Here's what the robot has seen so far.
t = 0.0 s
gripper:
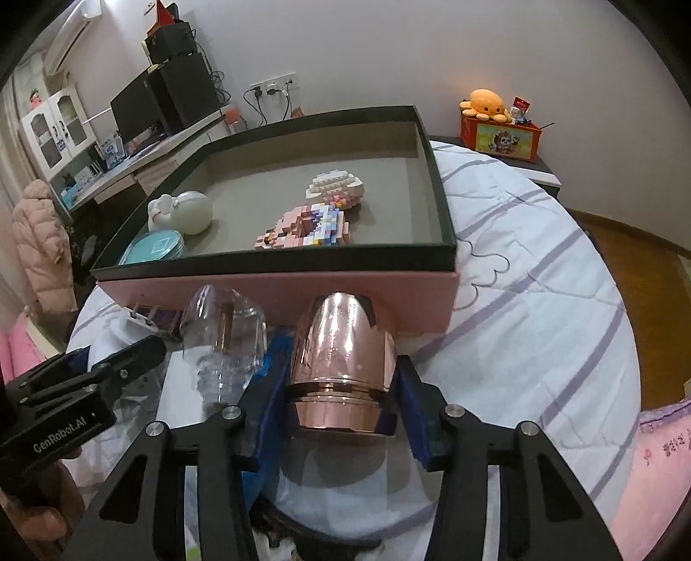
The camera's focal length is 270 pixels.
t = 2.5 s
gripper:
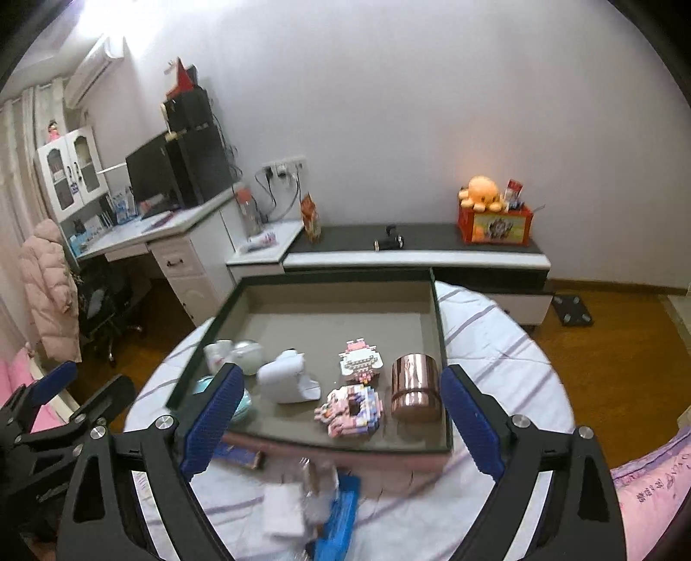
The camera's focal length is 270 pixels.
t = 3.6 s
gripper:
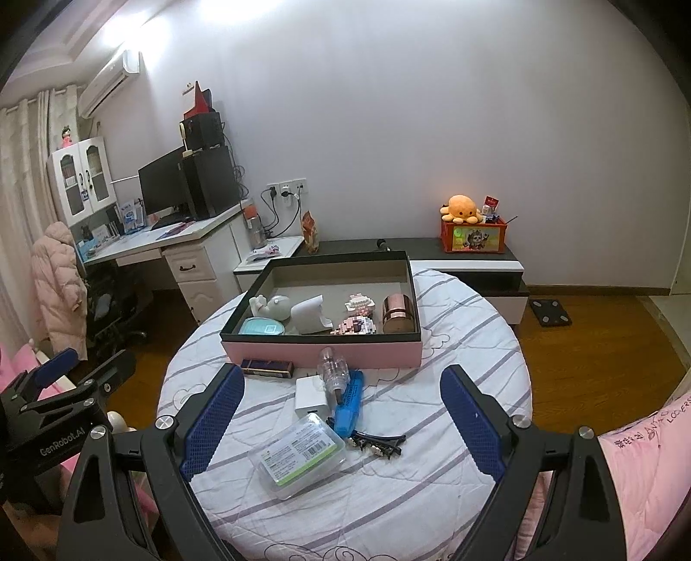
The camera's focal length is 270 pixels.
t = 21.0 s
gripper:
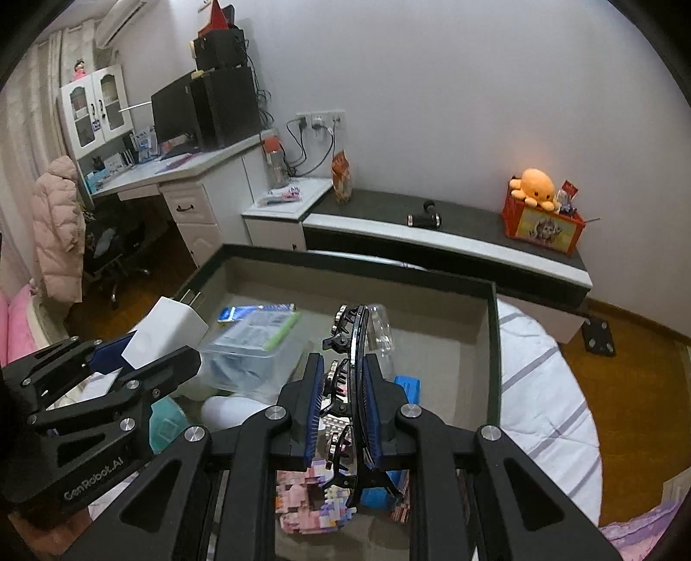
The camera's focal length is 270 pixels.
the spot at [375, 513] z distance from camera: 13 centimetres
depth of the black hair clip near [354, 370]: 11 centimetres
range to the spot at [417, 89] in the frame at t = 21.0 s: 78 centimetres
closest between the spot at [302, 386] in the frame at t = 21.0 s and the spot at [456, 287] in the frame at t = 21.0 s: the spot at [302, 386] in the frame at t = 21.0 s
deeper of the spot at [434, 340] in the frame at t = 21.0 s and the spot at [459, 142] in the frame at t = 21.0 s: the spot at [459, 142] in the frame at t = 21.0 s
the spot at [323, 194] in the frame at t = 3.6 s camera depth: 141 centimetres
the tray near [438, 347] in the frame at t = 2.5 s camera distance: 26 centimetres
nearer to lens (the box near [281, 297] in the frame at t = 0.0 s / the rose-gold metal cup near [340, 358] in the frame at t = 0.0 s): the rose-gold metal cup
